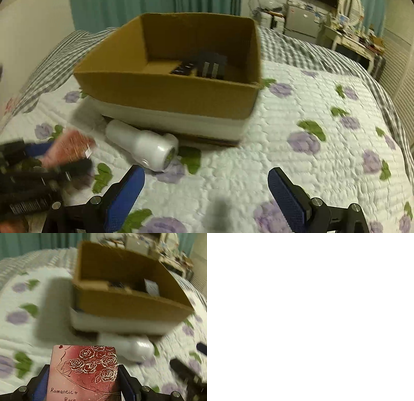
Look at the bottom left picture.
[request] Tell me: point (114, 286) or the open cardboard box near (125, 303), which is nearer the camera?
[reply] the open cardboard box near (125, 303)
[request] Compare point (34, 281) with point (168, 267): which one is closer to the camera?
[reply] point (34, 281)
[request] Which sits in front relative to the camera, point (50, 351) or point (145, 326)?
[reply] point (50, 351)
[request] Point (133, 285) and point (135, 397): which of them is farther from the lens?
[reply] point (133, 285)
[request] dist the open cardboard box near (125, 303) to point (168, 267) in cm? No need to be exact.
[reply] 260 centimeters
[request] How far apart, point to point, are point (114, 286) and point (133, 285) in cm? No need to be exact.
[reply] 7 centimeters
